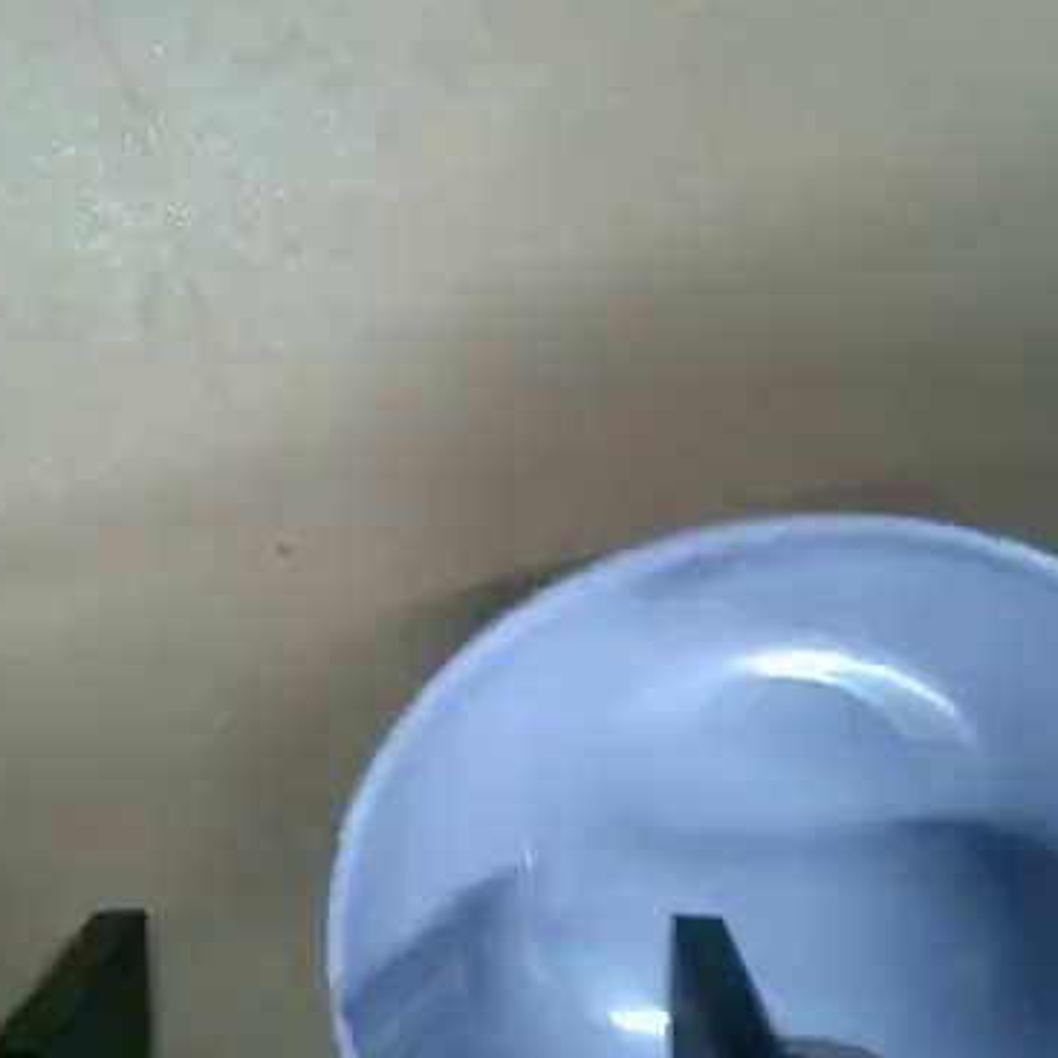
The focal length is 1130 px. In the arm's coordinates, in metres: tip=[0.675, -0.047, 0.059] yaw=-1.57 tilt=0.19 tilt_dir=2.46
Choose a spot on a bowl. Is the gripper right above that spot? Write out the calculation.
Bowl: at (1010, 845)
Going straight down, the gripper lands at: (445, 857)
Offset right in the picture ≈ 0.091 m
Offset up in the picture ≈ 0.000 m
Picture right, in the arm's axes = (cos(yaw), sin(yaw)) = (cos(-1.57), sin(-1.57)) = (0.001, -1.000)
Picture up, in the arm's axes = (-sin(yaw), cos(yaw)) = (1.000, 0.001)
Move = offset right × picture right + offset up × picture up = 0.091 × (0.001, -1.000) + 0.000 × (1.000, 0.001) = (0.000, -0.091) m
New position = tip + move = (0.675, -0.047) + (0.000, -0.091) = (0.675, -0.138) m
Distance to move = √(0.000² + (-0.091)²) = 0.091 m
Lined up (within 0.02 m)? 0.091 ≥ 0.02, so no
